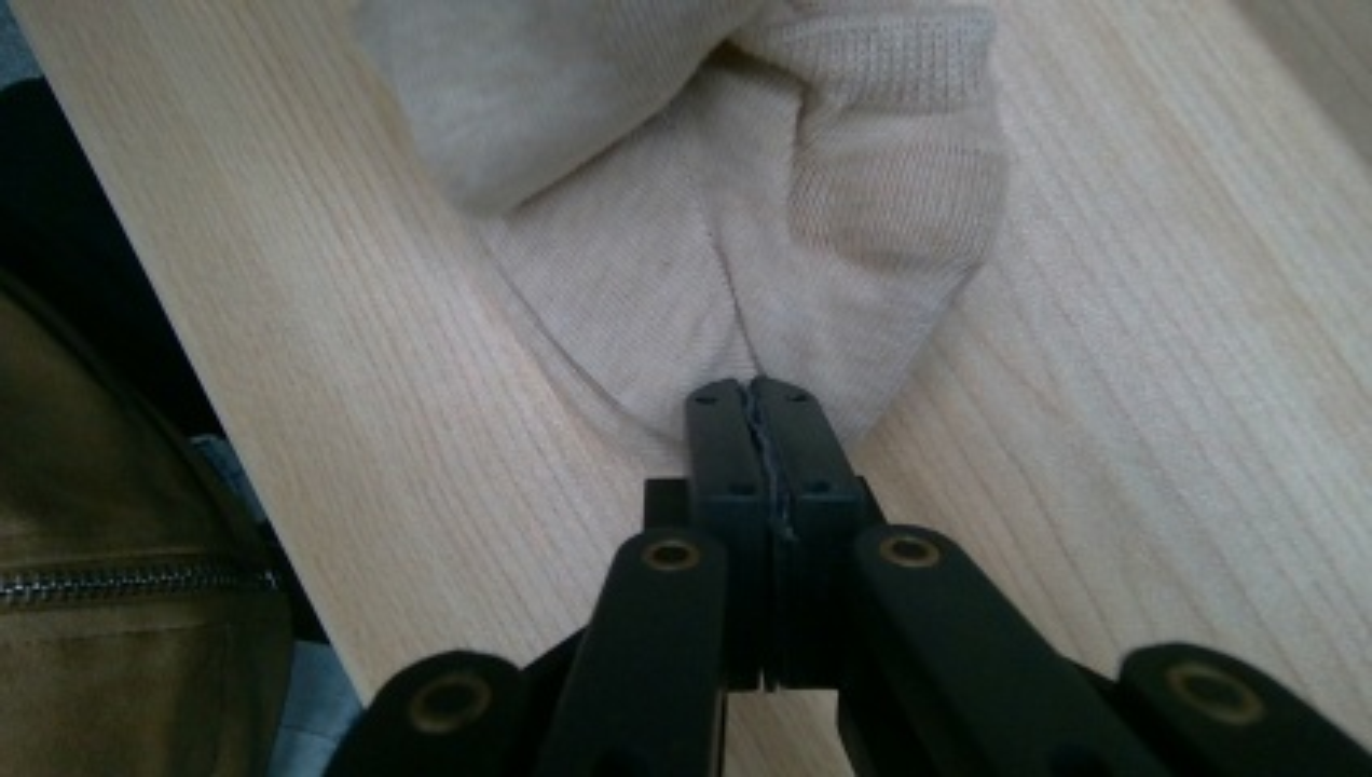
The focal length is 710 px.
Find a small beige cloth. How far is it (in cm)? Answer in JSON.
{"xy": [716, 166], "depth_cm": 10.6}
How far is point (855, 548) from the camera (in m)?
0.06
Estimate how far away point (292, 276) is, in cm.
12.4
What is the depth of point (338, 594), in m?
0.12
